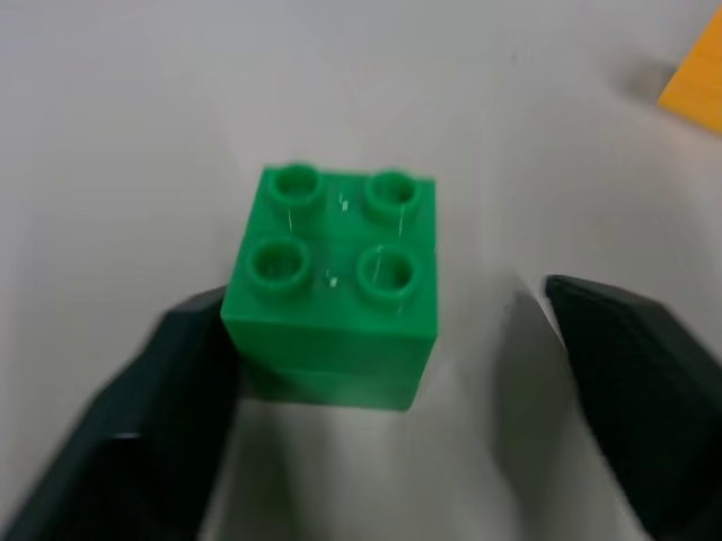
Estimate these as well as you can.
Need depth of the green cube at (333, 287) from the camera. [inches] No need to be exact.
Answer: 3
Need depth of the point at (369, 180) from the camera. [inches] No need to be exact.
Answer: 3
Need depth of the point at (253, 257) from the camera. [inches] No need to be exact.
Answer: 3
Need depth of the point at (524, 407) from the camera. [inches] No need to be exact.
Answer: 4
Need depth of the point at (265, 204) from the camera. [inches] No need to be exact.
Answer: 3
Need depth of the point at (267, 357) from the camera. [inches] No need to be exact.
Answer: 3
